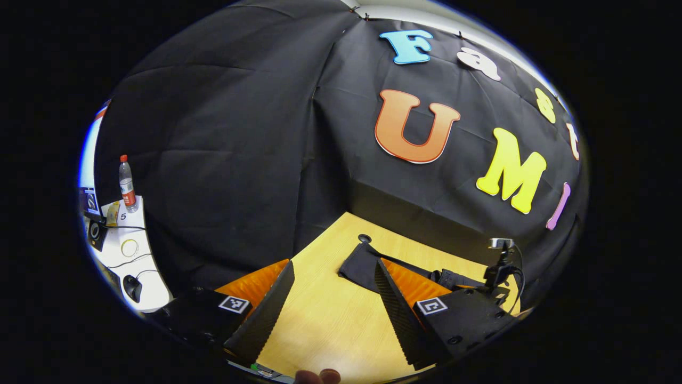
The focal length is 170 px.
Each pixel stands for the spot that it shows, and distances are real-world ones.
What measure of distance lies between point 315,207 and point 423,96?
723 mm

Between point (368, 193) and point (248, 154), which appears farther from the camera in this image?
point (368, 193)

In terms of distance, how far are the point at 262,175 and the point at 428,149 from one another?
0.621 metres

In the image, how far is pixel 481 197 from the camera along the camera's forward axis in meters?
0.484

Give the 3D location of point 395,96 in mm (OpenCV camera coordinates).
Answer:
(210, -436, 536)

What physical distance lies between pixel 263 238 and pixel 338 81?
83.3 cm

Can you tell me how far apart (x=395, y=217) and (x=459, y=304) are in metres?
0.630

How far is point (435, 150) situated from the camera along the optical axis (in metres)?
0.525

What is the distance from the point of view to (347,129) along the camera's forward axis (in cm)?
61.4

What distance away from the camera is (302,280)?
0.365m

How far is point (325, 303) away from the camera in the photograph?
31.5 centimetres

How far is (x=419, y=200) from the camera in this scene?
0.590 metres

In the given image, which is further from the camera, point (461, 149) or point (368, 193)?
point (368, 193)

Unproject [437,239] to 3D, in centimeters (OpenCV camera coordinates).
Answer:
(40.6, 21.1, 61.6)

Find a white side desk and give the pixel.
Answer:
(144, 277)

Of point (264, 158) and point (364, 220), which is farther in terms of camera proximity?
point (364, 220)

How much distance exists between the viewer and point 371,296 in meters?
0.358

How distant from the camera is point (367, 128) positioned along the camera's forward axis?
60.5 centimetres

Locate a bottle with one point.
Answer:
(127, 184)

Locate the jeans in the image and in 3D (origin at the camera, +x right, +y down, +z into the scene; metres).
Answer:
[358, 266], at (0.049, 0.230, 0.444)
